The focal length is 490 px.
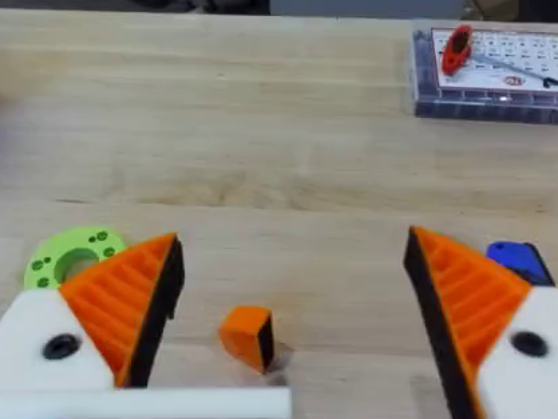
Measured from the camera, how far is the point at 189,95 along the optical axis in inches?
22.37

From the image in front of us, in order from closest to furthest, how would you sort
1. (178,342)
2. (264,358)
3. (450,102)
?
(264,358), (178,342), (450,102)

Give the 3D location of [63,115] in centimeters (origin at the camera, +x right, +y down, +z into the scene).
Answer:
(-24.3, -10.6, 55.4)

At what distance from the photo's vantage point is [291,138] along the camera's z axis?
0.530m

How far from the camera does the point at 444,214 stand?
471 mm

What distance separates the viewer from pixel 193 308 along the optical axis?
42.2 cm

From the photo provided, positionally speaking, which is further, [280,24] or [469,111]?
[280,24]

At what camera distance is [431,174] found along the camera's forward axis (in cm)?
49.8

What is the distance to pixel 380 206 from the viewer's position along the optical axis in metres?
0.478

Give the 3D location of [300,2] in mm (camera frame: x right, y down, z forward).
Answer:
(67, -653, 1526)

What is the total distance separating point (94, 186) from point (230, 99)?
7.10 inches

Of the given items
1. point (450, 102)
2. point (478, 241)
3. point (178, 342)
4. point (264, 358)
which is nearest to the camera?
point (264, 358)

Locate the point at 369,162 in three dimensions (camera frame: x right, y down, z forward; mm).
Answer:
(95, -49, 509)

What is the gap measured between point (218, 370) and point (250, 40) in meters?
0.415

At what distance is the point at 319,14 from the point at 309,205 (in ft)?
4.089

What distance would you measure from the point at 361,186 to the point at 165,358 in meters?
0.245

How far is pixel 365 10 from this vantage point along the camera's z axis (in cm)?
154.0

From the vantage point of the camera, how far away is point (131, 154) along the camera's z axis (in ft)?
1.704

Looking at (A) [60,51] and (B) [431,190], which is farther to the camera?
(A) [60,51]

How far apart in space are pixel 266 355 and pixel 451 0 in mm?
1509

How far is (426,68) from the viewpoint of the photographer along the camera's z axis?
0.539 metres

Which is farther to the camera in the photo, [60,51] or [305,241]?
[60,51]

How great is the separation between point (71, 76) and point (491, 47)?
1.621 ft
